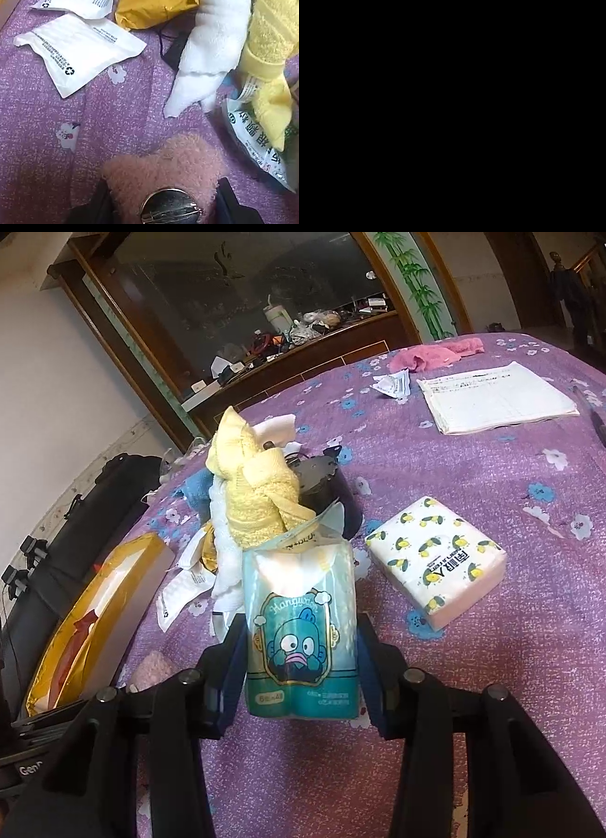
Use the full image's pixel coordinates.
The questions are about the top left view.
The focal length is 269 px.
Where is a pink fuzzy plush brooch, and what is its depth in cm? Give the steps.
Position in the image: (167, 161)
Endpoints: (119, 216), (217, 181)
Apparent span = sqrt((217 - 119)**2 + (216 - 181)**2) = 104 px
True span ~ 4.4 cm
Depth = focal length * true span / apparent span = 269 * 4.4 / 104 = 11.4 cm
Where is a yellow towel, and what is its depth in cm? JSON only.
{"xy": [277, 4], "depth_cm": 16.2}
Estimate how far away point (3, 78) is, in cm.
16.0
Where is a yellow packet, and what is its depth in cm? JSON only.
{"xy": [154, 4], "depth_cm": 19.3}
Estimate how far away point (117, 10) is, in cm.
20.4
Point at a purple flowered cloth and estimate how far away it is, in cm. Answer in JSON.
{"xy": [27, 144], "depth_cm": 14.3}
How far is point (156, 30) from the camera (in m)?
0.228
